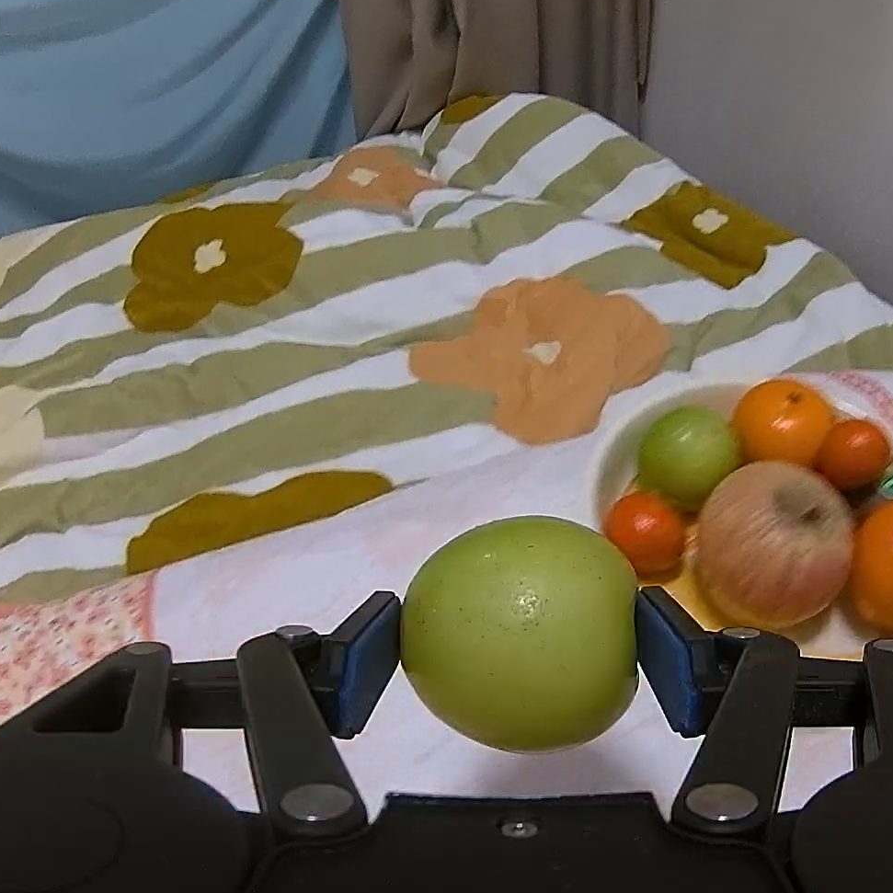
How much is the width of the green apple at (519, 617)? Measure in centimeters. Write numbers in words.
Answer: five centimetres
